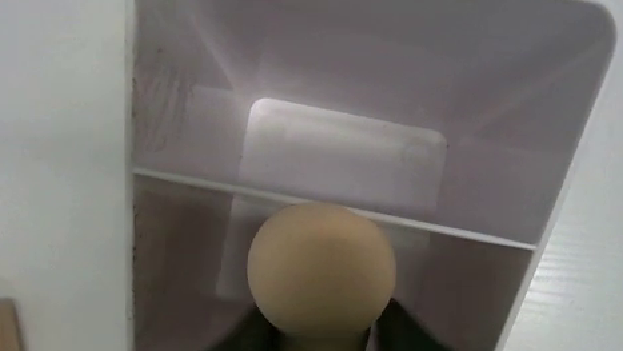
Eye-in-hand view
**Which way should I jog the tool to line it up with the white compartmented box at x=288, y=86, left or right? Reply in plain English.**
Pretty sure it's left.

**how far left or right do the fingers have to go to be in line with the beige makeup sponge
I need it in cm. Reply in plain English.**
Close to 0.1 cm left.

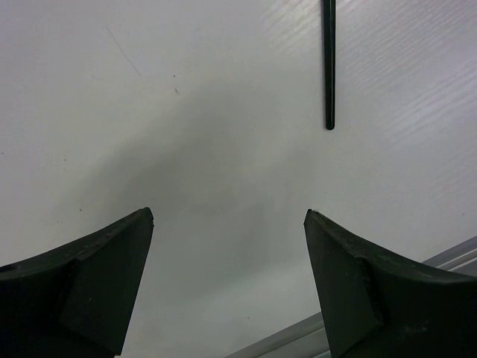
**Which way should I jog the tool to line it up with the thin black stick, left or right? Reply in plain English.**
Pretty sure it's right.

